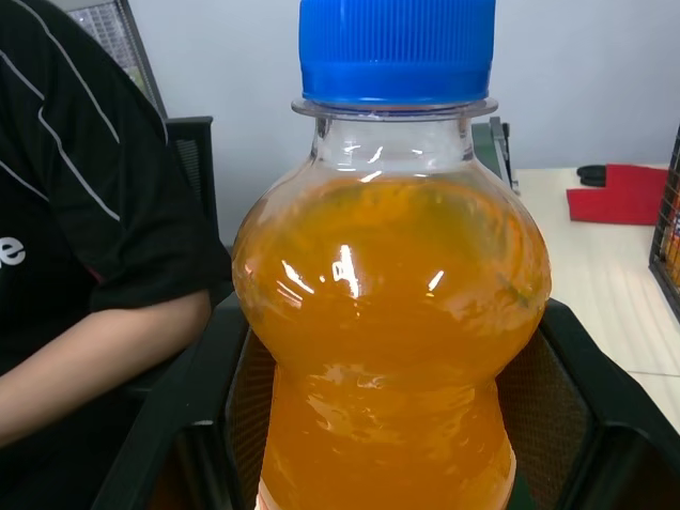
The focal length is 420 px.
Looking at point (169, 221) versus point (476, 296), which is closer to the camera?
point (476, 296)

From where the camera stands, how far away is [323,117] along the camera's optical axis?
6.6cm

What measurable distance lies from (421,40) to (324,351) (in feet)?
0.150

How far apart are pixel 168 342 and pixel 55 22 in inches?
11.88

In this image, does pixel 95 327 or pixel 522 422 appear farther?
pixel 95 327

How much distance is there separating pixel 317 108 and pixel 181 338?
0.403 m

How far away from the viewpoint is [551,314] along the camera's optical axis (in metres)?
0.076

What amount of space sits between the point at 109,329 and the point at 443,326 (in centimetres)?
40.9

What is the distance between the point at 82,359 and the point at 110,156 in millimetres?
188

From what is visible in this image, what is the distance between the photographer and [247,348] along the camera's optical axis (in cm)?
6.8

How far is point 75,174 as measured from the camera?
0.371 m

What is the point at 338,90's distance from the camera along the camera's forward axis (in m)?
0.060

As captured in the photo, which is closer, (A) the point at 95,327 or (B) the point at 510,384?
(B) the point at 510,384

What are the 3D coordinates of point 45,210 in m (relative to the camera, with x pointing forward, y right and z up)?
(0.387, -0.271, 0.042)

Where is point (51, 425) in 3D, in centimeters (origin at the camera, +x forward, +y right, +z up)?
(40.2, -27.7, -16.4)

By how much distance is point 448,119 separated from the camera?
0.202ft

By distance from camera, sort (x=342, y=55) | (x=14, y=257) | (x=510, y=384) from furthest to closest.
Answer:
(x=14, y=257) > (x=510, y=384) > (x=342, y=55)

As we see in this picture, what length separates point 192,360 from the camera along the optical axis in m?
0.067

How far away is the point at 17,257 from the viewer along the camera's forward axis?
375 millimetres

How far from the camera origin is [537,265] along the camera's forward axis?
0.067 metres

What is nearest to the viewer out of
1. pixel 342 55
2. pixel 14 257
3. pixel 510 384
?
pixel 342 55

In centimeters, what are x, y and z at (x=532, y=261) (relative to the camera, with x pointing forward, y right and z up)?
(6.6, 3.0, -0.1)
